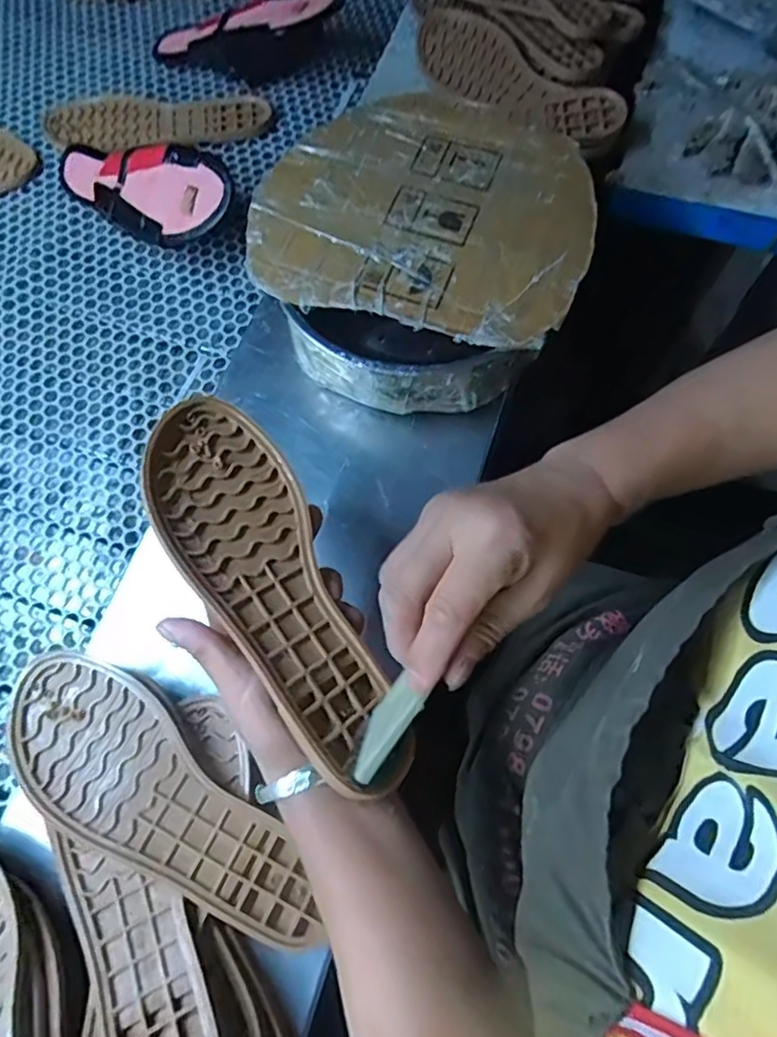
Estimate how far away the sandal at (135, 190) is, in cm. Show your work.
Endpoints: (61, 184), (232, 184)
Real span ≈ 16.3 cm
Apparent span = 232 − 61 = 171 px
Focal length ≈ 600 px
Depth = focal length × real span / apparent span = 600 × 16.3 / 171 = 57.2 cm
